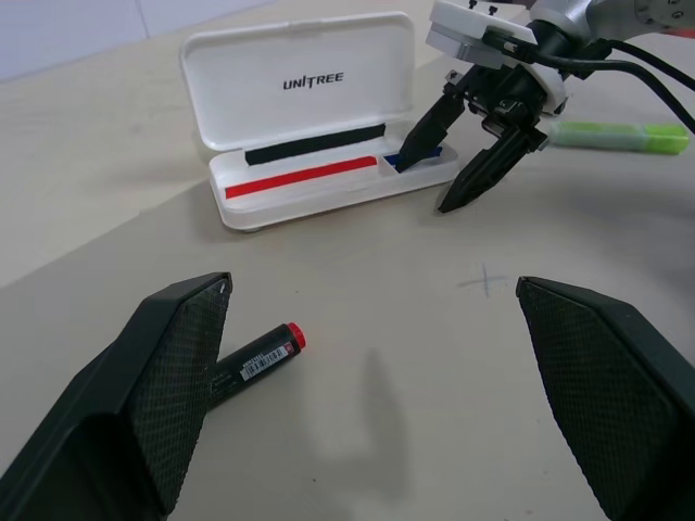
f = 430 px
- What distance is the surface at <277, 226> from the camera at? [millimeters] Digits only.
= 297
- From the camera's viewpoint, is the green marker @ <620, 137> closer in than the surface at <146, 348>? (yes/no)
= no
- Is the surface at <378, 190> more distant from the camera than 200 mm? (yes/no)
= yes
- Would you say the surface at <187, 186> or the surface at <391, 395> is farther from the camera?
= surface at <187, 186>
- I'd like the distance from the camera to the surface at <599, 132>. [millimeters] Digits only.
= 367
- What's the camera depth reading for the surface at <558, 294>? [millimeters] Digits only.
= 86
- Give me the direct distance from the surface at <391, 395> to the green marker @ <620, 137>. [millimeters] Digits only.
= 316
